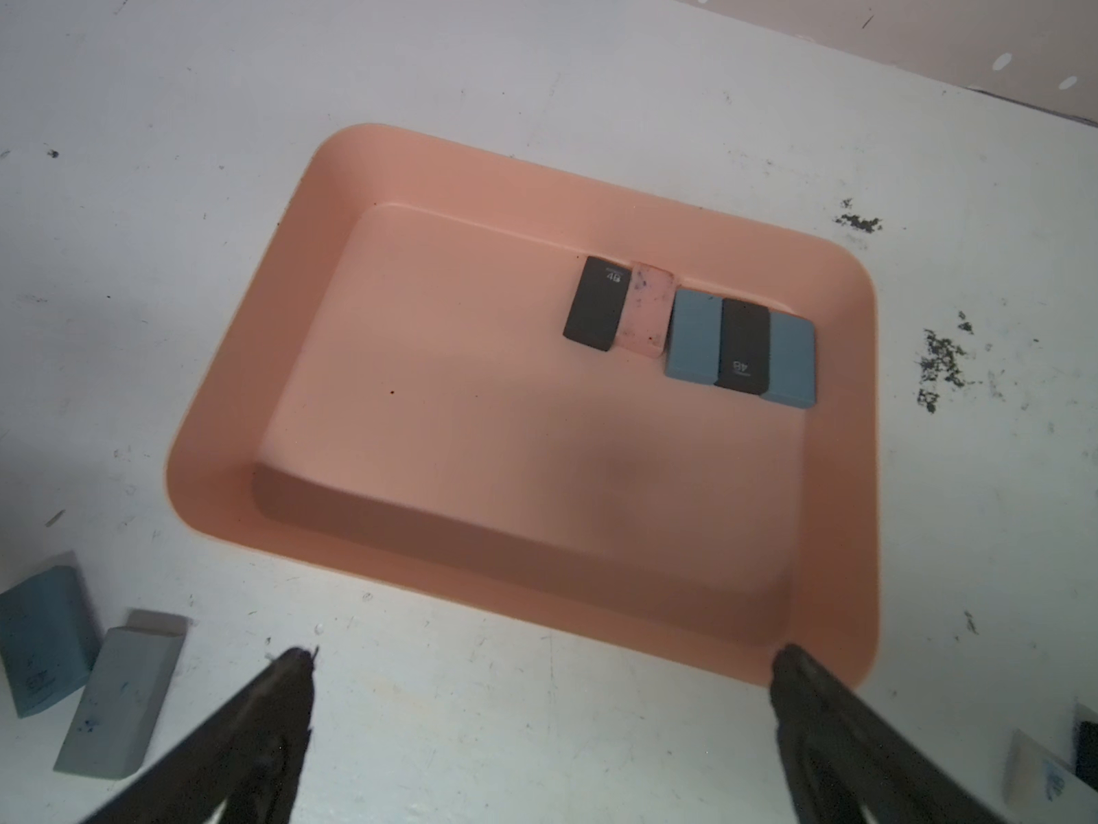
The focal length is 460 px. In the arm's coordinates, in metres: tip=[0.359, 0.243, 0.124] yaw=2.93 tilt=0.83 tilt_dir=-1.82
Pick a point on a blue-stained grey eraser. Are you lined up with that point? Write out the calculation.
Blue-stained grey eraser: at (47, 642)
Spot straight below the gripper: (534, 635)
Gap right in the picture ≈ -0.186 m
Gap up in the picture ≈ -0.003 m
Picture right, in the arm's axes = (cos(yaw), sin(yaw)) = (cos(2.93), sin(2.93)) = (-0.978, 0.210)
Picture up, in the arm's axes = (-sin(yaw), cos(yaw)) = (-0.210, -0.978)
Move = gap right * picture right + gap up * picture up = -0.186 * (-0.978, 0.210) + (-0.003) * (-0.210, -0.978) = (0.183, -0.036) m
New position = tip + move = (0.359, 0.243) + (0.183, -0.036) = (0.542, 0.207) m
Distance to move = sqrt(0.183^2 + (-0.036)^2) = 0.187 m
Lined up (within 0.02 m)? 0.187 >= 0.02, so no
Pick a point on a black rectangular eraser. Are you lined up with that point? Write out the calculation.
Black rectangular eraser: at (605, 279)
Spot straight below the gripper: (534, 635)
Gap right in the picture ≈ 0.034 m
Gap up in the picture ≈ 0.159 m
Picture right, in the arm's axes = (cos(yaw), sin(yaw)) = (cos(2.93), sin(2.93)) = (-0.978, 0.210)
Picture up, in the arm's axes = (-sin(yaw), cos(yaw)) = (-0.210, -0.978)
Move = gap right * picture right + gap up * picture up = 0.034 * (-0.978, 0.210) + 0.159 * (-0.210, -0.978) = (-0.067, -0.148) m
New position = tip + move = (0.359, 0.243) + (-0.067, -0.148) = (0.292, 0.095) m
Distance to move = sqrt((-0.067)^2 + (-0.148)^2) = 0.162 m
Lined up (within 0.02 m)? 0.162 >= 0.02, so no
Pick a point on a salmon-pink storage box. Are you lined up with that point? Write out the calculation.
Salmon-pink storage box: at (408, 441)
Spot straight below the gripper: (534, 635)
Gap right in the picture ≈ -0.061 m
Gap up in the picture ≈ 0.077 m
Picture right, in the arm's axes = (cos(yaw), sin(yaw)) = (cos(2.93), sin(2.93)) = (-0.978, 0.210)
Picture up, in the arm's axes = (-sin(yaw), cos(yaw)) = (-0.210, -0.978)
Move = gap right * picture right + gap up * picture up = -0.061 * (-0.978, 0.210) + 0.077 * (-0.210, -0.978) = (0.043, -0.088) m
New position = tip + move = (0.359, 0.243) + (0.043, -0.088) = (0.402, 0.155) m
Distance to move = sqrt(0.043^2 + (-0.088)^2) = 0.098 m
Lined up (within 0.02 m)? 0.098 >= 0.02, so no
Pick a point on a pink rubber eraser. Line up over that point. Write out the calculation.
Pink rubber eraser: at (646, 313)
Spot straight below the gripper: (534, 635)
Gap right in the picture ≈ 0.055 m
Gap up in the picture ≈ 0.141 m
Picture right, in the arm's axes = (cos(yaw), sin(yaw)) = (cos(2.93), sin(2.93)) = (-0.978, 0.210)
Picture up, in the arm's axes = (-sin(yaw), cos(yaw)) = (-0.210, -0.978)
Move = gap right * picture right + gap up * picture up = 0.055 * (-0.978, 0.210) + 0.141 * (-0.210, -0.978) = (-0.083, -0.126) m
New position = tip + move = (0.359, 0.243) + (-0.083, -0.126) = (0.276, 0.117) m
Distance to move = sqrt((-0.083)^2 + (-0.126)^2) = 0.151 m
Lined up before moving (within 0.02 m)? 0.151 >= 0.02, so no
